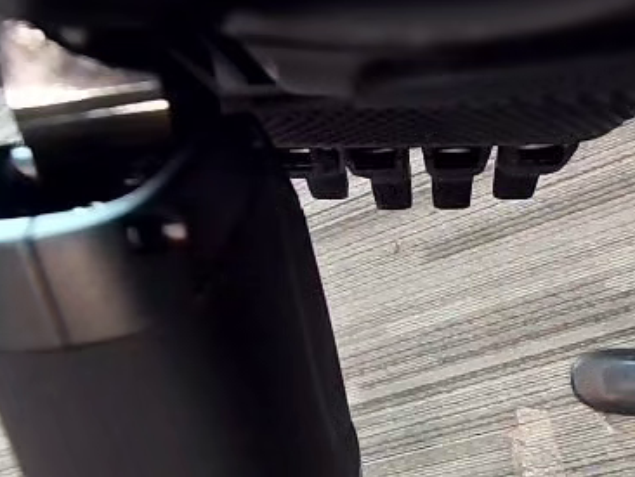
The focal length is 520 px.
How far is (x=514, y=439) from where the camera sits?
55.0cm

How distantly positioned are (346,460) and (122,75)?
0.179ft

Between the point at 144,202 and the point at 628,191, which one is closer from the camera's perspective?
the point at 144,202

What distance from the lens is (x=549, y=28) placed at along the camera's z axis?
0.048 meters

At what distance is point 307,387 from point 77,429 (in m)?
0.024

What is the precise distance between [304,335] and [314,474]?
0.017 metres

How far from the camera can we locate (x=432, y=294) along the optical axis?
24.27 inches

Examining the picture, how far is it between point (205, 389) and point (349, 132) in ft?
0.120

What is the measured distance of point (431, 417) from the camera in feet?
1.943

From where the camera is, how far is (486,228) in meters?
0.602

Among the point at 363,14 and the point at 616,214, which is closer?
the point at 363,14

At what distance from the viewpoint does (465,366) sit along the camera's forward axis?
1.921 ft

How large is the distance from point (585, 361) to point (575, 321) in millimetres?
46

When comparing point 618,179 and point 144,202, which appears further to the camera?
point 618,179

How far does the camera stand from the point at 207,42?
5.2 cm

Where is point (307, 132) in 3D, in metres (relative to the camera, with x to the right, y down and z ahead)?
(-0.001, -0.013, 0.069)

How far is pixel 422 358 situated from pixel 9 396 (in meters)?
0.595

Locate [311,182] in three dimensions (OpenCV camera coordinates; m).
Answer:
(-0.001, -0.011, 0.108)

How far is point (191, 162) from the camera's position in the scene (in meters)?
0.052

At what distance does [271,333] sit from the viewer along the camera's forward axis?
0.057m

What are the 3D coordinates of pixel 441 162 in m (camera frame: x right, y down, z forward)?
(0.026, -0.016, 0.109)
